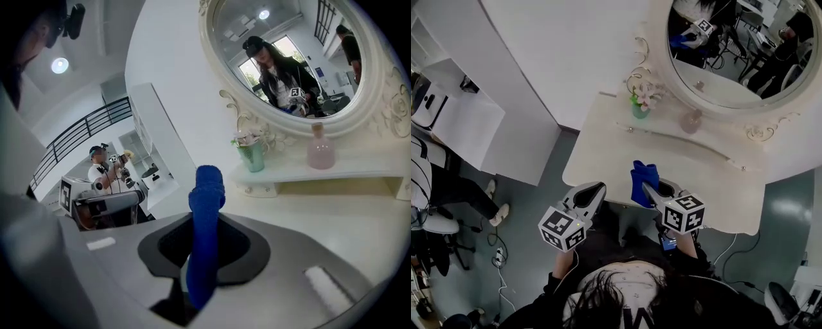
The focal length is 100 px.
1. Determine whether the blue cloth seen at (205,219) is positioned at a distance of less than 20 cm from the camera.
Yes.
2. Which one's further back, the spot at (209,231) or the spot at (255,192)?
The spot at (255,192).
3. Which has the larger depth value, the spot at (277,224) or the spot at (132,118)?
The spot at (132,118).
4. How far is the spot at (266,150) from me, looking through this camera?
32.3 cm.
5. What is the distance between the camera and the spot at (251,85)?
25.6 cm.
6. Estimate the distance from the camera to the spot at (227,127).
46.7 cm.
